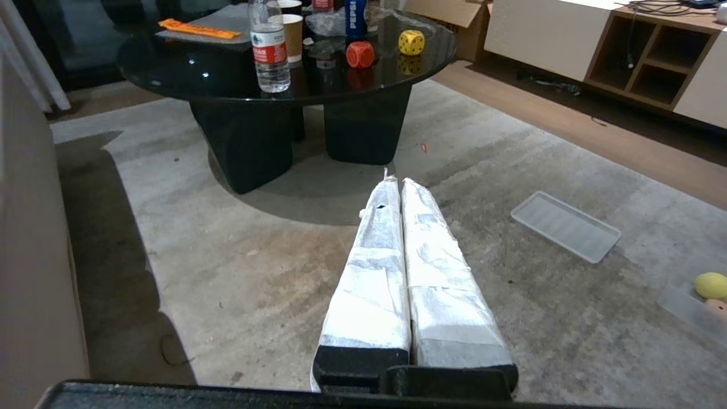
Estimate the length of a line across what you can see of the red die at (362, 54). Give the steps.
Physical size ≈ 6.8 cm
Edge pixels: (346, 54), (374, 54)
Apparent size = 374 − 346 = 28 px
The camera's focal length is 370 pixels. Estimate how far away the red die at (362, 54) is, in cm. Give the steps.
Depth = focal length × physical size ÷ apparent size = 370 × 6.8 ÷ 28 = 89.9 cm
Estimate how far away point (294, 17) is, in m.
0.88
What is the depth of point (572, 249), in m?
1.03
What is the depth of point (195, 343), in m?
0.81
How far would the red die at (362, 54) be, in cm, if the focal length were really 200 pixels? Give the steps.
Depth = focal length × physical size ÷ apparent size = 200 × 6.8 ÷ 28 = 48.6 cm
